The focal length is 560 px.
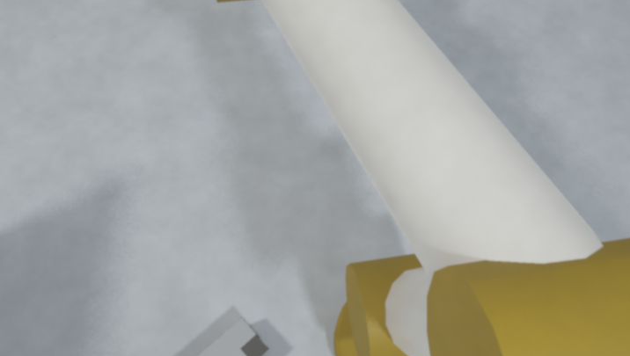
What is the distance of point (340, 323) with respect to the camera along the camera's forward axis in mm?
579

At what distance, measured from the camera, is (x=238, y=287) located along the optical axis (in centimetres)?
62.9

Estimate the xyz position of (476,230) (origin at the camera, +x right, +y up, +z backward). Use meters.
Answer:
(0.068, -0.022, -0.234)

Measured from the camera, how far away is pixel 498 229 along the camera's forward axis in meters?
0.23

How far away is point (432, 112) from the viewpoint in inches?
10.43

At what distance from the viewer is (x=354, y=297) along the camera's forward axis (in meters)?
0.48

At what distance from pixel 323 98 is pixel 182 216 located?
38.8cm

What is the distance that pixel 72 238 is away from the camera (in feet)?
2.13

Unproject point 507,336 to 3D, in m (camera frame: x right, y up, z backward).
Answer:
(0.065, -0.053, -0.188)

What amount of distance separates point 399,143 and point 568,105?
0.60 metres

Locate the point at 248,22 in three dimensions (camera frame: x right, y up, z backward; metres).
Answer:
(-0.099, 0.232, -0.827)

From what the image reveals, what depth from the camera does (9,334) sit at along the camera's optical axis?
595 millimetres

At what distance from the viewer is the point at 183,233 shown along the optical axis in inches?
25.93

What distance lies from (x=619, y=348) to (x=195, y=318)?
49.2cm

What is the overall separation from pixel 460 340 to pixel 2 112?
709 millimetres

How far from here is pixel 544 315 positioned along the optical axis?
0.633 ft
